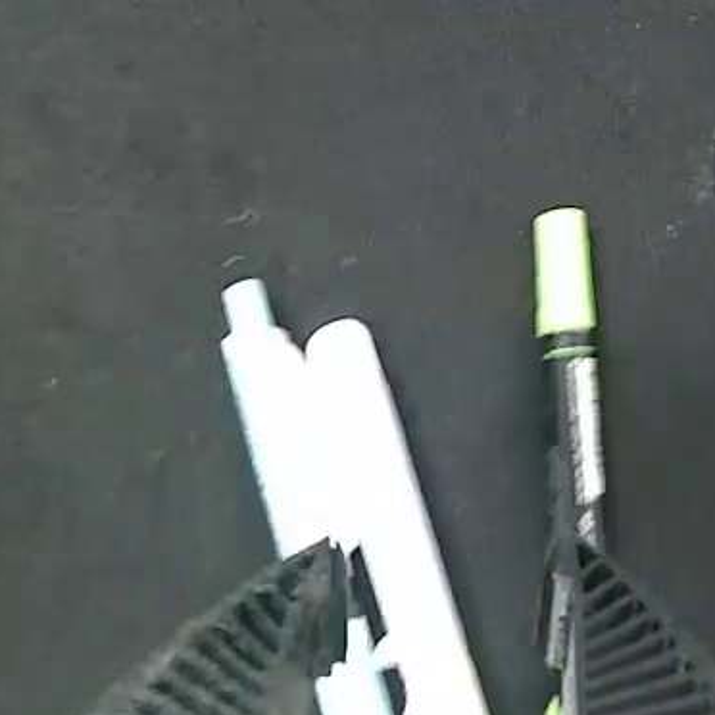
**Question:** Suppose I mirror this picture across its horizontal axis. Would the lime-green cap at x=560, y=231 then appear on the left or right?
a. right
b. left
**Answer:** a

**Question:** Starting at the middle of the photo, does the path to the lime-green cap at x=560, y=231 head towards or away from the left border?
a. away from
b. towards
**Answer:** a

